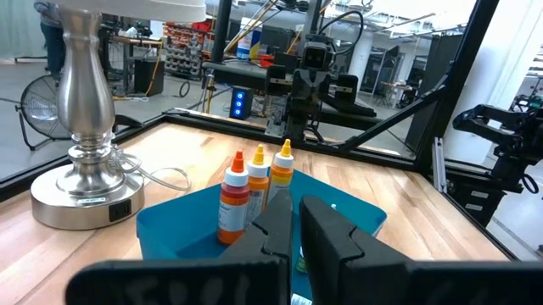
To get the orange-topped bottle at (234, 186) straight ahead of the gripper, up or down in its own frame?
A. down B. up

A

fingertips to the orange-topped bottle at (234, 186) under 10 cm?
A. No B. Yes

A

